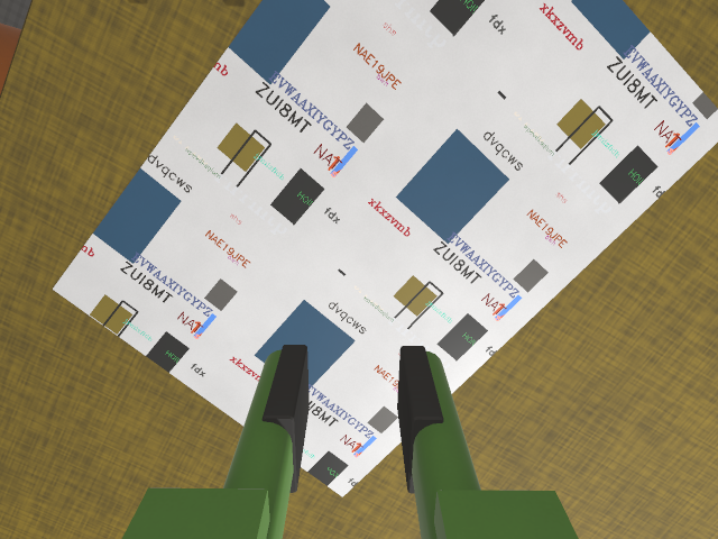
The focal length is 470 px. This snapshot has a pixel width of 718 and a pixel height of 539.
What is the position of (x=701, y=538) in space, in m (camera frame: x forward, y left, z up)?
(0.305, -0.222, -0.174)

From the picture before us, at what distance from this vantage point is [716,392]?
0.274 m

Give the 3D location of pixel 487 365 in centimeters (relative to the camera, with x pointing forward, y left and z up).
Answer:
(27.0, -7.4, -5.5)

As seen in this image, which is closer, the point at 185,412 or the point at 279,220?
the point at 279,220

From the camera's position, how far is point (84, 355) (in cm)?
26.9

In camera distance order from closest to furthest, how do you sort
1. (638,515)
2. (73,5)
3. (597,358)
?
(73,5) → (597,358) → (638,515)

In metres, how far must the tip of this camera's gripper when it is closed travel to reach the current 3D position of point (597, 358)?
0.179

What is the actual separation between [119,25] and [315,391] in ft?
0.697

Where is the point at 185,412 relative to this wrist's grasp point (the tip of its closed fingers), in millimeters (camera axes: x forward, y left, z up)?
(124, 101, -49)

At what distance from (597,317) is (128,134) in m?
0.266

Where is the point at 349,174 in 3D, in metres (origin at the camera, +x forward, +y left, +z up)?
(0.239, 0.005, 0.048)

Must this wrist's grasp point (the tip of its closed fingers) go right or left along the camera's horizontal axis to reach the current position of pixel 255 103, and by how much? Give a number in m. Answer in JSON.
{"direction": "left", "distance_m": 0.049}

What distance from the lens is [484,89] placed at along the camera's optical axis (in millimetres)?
228

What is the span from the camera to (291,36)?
0.726ft

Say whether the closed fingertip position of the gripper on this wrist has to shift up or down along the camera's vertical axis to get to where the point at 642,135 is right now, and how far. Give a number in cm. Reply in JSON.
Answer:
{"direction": "up", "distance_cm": 10.2}

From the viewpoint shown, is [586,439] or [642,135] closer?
[642,135]

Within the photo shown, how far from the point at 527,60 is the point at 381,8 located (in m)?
0.073

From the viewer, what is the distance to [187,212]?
0.805ft

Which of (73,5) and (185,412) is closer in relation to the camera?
(73,5)

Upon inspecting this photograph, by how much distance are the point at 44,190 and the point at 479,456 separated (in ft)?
0.940

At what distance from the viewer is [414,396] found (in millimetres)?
126

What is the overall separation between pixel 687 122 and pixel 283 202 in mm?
205

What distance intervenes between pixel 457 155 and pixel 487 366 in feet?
0.396

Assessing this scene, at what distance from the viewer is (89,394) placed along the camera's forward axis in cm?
27.6

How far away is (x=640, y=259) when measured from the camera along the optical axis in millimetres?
252

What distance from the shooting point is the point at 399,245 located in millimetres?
250

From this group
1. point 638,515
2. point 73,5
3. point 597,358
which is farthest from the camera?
point 638,515
